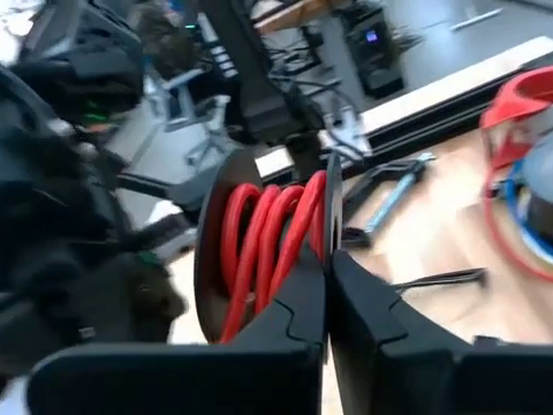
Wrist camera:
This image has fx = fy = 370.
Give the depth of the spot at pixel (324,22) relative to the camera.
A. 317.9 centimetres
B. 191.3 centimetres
B
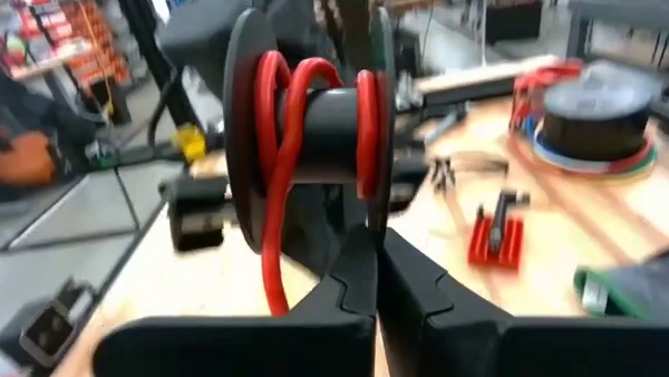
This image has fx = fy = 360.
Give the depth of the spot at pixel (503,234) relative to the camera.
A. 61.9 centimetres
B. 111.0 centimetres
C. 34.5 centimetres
C
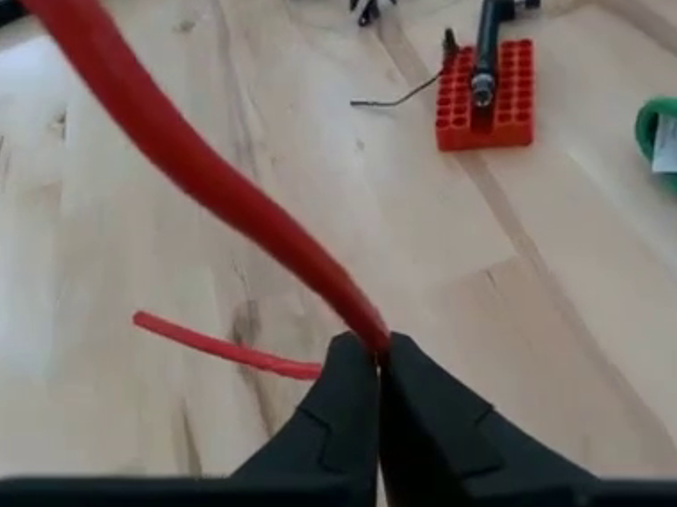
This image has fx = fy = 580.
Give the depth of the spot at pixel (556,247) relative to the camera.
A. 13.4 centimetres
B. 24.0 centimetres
B
